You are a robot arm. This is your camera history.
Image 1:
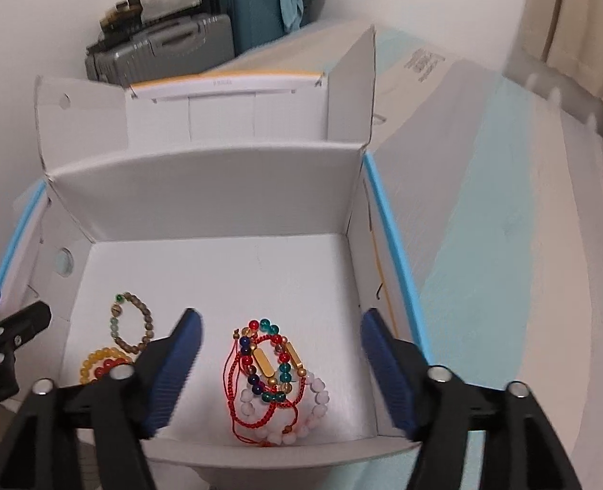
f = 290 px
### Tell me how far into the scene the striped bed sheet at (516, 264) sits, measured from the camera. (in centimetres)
32.7

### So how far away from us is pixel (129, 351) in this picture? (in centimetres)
24.1

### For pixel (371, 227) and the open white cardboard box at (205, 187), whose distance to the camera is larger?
open white cardboard box at (205, 187)

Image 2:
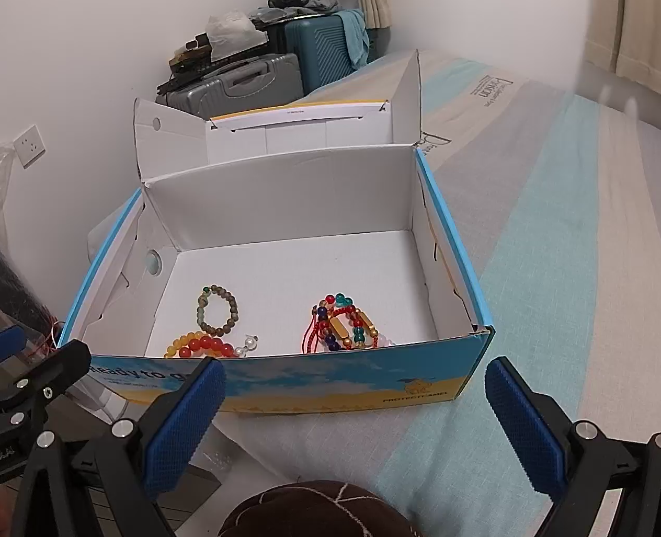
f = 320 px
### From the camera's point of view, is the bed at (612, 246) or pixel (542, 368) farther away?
bed at (612, 246)

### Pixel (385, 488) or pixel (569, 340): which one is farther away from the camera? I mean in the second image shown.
pixel (569, 340)

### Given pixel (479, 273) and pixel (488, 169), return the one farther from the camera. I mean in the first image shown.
pixel (488, 169)

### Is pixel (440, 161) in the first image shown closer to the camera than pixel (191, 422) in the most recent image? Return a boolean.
False

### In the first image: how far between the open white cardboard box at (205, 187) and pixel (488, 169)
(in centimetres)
49.6

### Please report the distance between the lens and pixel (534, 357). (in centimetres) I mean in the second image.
26.1

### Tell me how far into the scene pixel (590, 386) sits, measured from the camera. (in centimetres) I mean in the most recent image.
22.4

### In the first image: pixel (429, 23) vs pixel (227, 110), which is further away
pixel (429, 23)

